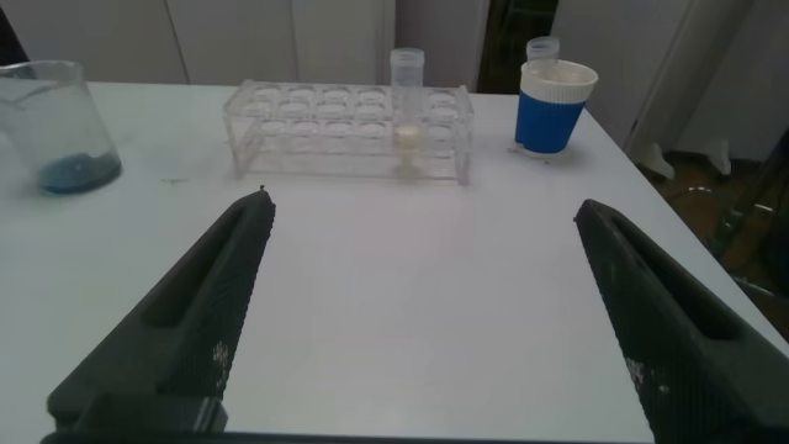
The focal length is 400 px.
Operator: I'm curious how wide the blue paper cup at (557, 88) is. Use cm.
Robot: 6.2 cm
